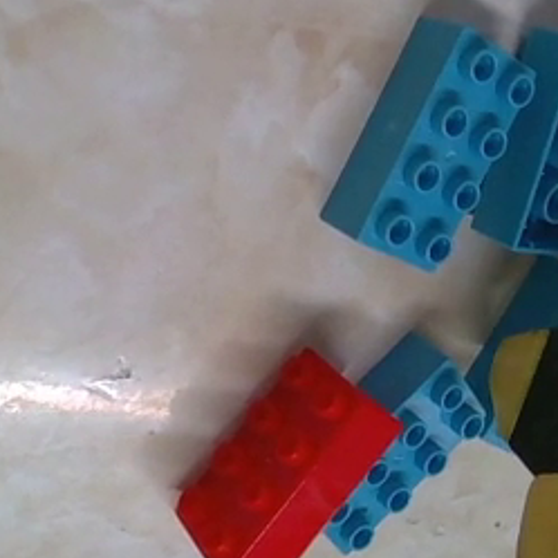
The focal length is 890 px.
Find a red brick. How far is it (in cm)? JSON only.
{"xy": [292, 465], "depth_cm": 24.0}
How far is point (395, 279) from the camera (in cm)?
27.2
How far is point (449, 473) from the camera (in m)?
0.312
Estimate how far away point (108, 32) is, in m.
0.208
